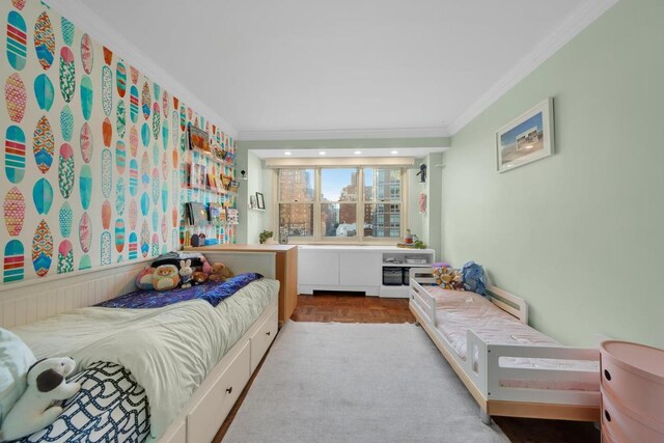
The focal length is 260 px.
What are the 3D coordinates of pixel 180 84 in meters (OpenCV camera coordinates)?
(-1.52, -1.37, 2.58)

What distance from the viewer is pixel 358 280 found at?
4.06 metres

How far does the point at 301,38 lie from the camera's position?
189cm

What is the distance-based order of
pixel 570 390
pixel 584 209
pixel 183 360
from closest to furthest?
pixel 183 360 < pixel 570 390 < pixel 584 209

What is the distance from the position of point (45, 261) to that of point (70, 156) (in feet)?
2.11

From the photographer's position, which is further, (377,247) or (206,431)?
(377,247)

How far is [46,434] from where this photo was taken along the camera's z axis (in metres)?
0.68

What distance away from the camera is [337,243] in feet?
15.4

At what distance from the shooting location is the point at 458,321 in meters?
2.18

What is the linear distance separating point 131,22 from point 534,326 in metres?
3.74

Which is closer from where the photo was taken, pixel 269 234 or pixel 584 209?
pixel 584 209

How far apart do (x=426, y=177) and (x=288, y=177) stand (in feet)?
7.90

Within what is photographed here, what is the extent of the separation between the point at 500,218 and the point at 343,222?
265 centimetres

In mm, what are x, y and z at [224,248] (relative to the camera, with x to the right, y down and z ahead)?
(-1135, 285, 2732)

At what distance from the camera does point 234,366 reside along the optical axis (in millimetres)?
1611

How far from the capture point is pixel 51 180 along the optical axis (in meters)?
1.49

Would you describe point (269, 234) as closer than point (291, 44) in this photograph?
No

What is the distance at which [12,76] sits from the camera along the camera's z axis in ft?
4.36

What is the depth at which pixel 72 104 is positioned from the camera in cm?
160

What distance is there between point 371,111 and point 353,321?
253cm

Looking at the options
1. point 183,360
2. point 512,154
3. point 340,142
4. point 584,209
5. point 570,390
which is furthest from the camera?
point 340,142

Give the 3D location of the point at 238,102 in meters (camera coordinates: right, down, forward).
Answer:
(-1.06, -1.35, 2.93)

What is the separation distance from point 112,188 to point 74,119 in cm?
47
